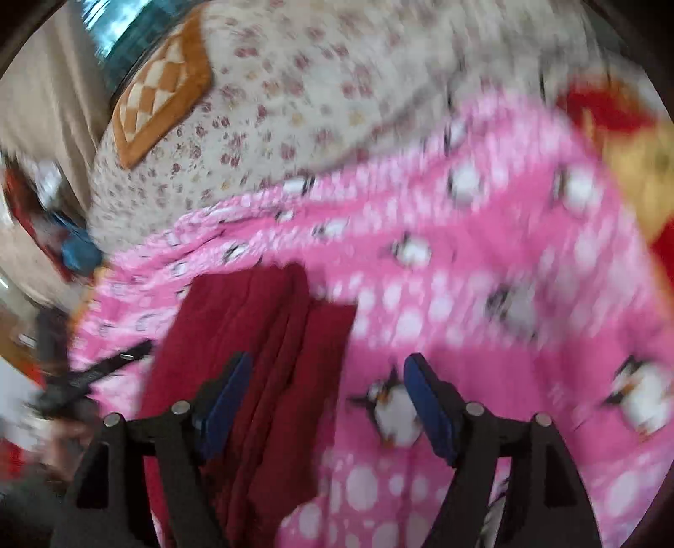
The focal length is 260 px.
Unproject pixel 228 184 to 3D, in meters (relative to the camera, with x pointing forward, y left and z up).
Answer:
(0.421, 0.178, 0.189)

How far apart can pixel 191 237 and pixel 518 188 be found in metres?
0.541

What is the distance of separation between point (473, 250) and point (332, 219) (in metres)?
0.198

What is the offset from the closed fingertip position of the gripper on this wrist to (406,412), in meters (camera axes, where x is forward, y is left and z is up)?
(0.003, -0.046, -0.035)

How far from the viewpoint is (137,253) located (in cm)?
59.5

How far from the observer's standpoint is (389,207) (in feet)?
0.957

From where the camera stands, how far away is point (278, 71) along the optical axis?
12.22 inches

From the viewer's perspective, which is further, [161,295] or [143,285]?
[143,285]

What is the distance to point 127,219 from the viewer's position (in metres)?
0.634

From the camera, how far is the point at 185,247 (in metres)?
0.486

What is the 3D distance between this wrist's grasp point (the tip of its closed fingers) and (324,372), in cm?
4.6

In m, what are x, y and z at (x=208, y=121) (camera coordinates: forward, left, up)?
(0.399, 0.235, 0.333)

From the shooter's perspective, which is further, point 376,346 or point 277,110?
point 277,110

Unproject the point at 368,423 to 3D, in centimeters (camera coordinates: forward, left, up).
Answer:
(13.6, -2.5, -8.1)

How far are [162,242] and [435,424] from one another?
2.060 feet

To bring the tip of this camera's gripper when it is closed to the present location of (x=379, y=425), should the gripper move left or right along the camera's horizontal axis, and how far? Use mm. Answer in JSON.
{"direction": "right", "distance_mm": 30}

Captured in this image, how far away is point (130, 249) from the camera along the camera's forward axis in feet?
2.069

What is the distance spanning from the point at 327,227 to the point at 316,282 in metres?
0.107

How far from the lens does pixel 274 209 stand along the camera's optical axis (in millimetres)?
383

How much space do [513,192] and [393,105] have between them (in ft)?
0.706

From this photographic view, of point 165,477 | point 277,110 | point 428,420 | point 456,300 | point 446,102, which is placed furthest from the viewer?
point 277,110

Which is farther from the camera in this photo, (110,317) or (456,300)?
(110,317)

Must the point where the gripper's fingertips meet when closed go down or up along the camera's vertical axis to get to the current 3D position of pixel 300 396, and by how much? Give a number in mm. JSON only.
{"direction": "down", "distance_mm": 34}

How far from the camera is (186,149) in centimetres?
44.3

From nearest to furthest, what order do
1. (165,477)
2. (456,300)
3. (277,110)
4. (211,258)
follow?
(165,477) < (456,300) < (277,110) < (211,258)

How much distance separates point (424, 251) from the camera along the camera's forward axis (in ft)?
0.712
